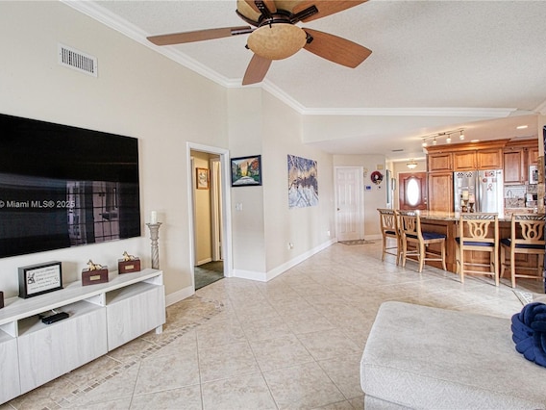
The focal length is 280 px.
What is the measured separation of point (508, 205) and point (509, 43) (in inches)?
212

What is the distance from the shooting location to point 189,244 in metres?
3.67

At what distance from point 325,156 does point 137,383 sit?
6196mm

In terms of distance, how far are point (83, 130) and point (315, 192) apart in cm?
476

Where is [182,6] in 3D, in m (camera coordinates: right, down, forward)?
(-0.80, -1.73, 2.43)

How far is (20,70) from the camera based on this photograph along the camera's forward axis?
81.8 inches

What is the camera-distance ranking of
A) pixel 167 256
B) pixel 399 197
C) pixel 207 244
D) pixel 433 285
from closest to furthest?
1. pixel 167 256
2. pixel 433 285
3. pixel 207 244
4. pixel 399 197

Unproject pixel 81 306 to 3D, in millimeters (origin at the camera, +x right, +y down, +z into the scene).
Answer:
(-1545, 816, 2195)

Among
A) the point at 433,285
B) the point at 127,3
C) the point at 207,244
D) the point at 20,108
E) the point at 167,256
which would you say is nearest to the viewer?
the point at 20,108

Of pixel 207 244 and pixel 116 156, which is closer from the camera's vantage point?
pixel 116 156

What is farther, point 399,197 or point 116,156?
point 399,197

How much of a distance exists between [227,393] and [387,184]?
1022cm

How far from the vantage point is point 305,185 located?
19.0 ft

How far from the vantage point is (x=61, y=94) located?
91.5 inches

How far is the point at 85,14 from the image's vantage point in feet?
8.21

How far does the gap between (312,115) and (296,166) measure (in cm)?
113

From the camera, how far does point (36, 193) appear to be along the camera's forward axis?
2093 millimetres

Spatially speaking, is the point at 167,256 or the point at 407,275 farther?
the point at 407,275

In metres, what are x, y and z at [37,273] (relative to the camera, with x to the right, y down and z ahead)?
(-1.75, 0.51, 2.01)

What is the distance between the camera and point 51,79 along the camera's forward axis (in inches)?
89.1

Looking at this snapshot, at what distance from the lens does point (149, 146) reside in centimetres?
312

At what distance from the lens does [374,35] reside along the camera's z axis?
2.79m

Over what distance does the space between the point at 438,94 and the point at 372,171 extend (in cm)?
401
